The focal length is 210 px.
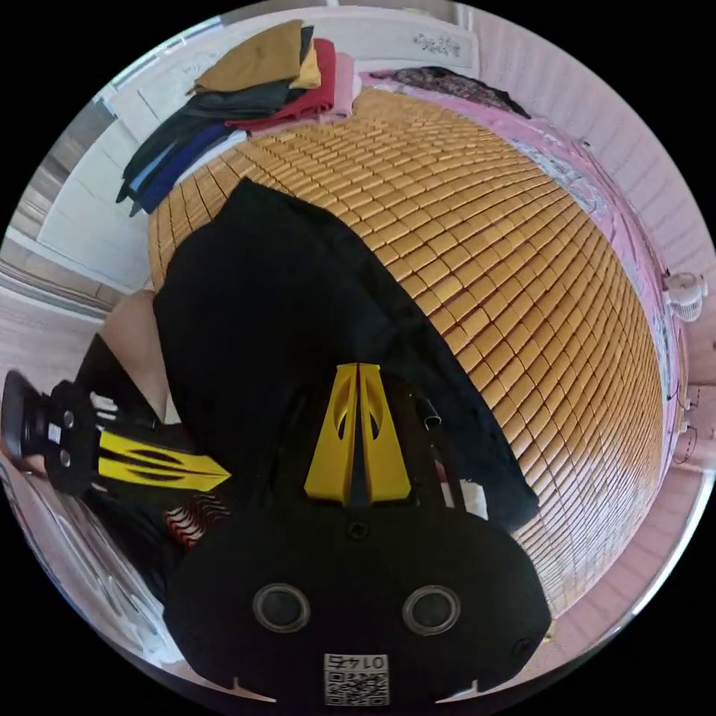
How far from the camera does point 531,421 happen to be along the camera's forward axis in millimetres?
216

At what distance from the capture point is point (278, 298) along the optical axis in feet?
0.74

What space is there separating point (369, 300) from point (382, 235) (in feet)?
0.35

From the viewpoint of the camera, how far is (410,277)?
0.24m

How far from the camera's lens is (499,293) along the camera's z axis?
237 mm

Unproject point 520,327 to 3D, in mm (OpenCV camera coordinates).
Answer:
(215, -50, 231)

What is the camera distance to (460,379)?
220 mm

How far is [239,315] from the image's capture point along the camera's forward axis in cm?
22.1

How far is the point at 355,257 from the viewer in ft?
0.77

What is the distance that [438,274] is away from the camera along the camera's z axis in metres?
0.24

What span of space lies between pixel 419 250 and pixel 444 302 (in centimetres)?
7.7

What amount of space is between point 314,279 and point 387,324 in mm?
98

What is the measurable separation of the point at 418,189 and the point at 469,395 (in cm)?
31.6

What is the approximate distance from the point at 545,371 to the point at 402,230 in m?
0.28

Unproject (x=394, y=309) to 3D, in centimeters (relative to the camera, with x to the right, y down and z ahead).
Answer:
(3.8, -6.2, 22.6)

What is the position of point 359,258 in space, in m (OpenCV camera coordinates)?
(-0.002, -0.128, 0.234)

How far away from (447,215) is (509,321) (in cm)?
17.9

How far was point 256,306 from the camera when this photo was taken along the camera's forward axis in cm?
22.3
